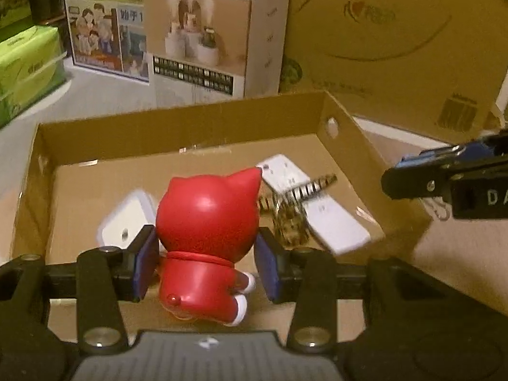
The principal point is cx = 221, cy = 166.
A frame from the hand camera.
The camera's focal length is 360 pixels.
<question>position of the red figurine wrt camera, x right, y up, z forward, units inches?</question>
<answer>0.0, -1.1, 5.2</answer>
